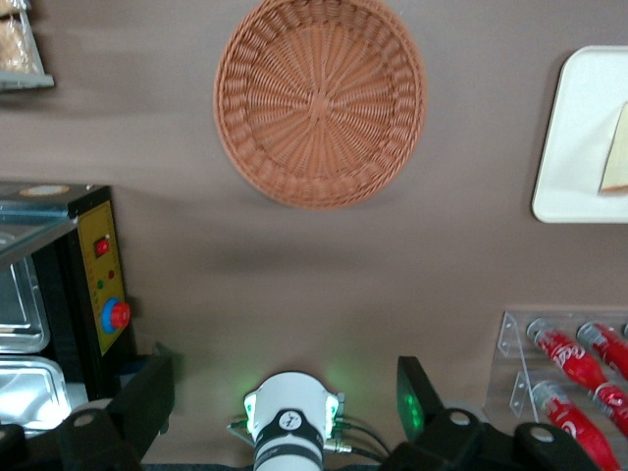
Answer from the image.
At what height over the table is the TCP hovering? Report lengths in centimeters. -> approx. 47.5 cm
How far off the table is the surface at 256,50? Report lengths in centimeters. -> approx. 2.3 cm
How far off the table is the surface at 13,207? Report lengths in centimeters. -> approx. 11.8 cm
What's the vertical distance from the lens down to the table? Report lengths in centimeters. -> approx. 61.0 cm
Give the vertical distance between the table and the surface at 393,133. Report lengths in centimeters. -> approx. 2.8 cm
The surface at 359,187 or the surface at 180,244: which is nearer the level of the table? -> the surface at 180,244
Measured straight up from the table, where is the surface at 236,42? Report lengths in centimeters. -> approx. 5.4 cm
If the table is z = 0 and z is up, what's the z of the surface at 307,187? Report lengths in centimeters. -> approx. 2.8 cm
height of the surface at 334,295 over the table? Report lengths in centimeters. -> approx. 0.0 cm
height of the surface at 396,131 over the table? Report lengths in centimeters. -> approx. 3.1 cm
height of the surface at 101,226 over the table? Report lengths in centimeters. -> approx. 5.2 cm
